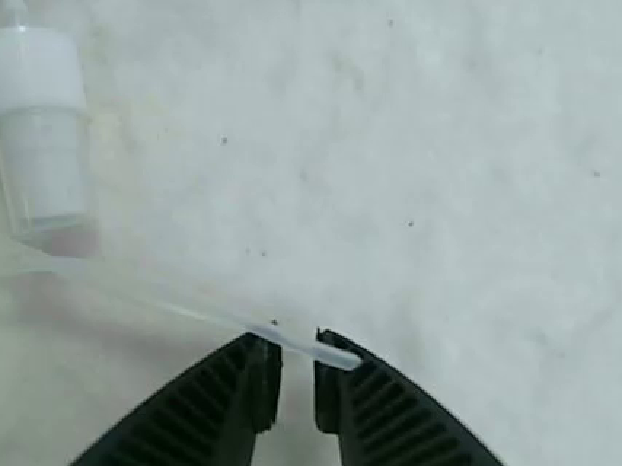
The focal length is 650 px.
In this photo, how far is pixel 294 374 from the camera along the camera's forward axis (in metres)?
0.17

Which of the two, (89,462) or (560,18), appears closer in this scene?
(89,462)

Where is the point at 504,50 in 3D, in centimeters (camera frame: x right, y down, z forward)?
(5.2, -4.9, 17.8)

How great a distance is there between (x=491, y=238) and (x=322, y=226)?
4.5 cm

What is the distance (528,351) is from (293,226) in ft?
0.23

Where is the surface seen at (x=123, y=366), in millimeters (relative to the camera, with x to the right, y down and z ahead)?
(-50, 36, 175)

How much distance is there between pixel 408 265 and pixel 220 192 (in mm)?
55

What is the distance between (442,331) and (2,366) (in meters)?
0.12

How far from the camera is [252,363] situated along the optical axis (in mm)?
125

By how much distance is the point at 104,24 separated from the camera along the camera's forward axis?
0.19 meters

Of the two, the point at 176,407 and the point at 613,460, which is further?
the point at 613,460

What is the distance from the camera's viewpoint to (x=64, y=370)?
176 mm

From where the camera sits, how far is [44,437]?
0.573 feet

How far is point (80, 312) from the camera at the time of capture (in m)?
0.18

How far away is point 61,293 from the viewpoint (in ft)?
0.59

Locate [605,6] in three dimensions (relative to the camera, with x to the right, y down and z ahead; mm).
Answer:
(79, -61, 179)

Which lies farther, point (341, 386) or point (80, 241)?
point (80, 241)

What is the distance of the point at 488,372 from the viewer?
0.546ft

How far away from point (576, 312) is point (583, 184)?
0.110 feet

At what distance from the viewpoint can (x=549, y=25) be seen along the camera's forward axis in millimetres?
177

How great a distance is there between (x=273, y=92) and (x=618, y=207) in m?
0.10
